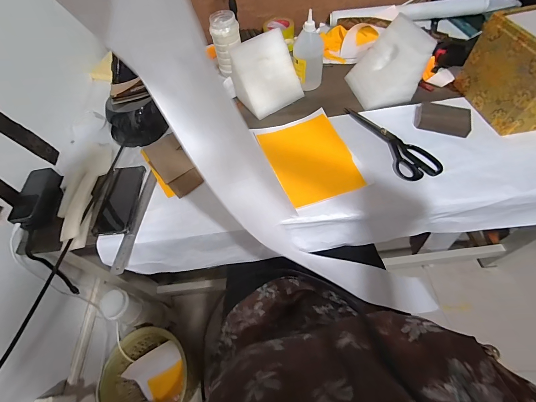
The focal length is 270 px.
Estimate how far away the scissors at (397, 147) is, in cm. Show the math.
Edge pixels: (345, 112), (443, 168)
Real size across the line of sight: about 25.4 cm
Size in the image = sqrt((443 - 345)^2 + (168 - 112)^2) = 113 px
Distance = focal length * real size / size in the image = 270 * 25.4 / 113 = 60.7 cm
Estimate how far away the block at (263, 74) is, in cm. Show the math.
Edge pixels: (250, 39), (277, 111)
Real size across the line of sight: about 19.8 cm
Size in the image = sqrt((277 - 250)^2 + (111 - 39)^2) = 77 px
Distance = focal length * real size / size in the image = 270 * 19.8 / 77 = 69.4 cm
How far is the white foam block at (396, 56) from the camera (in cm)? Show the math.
Edge pixels: (425, 31), (362, 108)
Real size across the line of sight: about 24.1 cm
Size in the image = sqrt((425 - 362)^2 + (108 - 31)^2) = 99 px
Distance = focal length * real size / size in the image = 270 * 24.1 / 99 = 65.7 cm
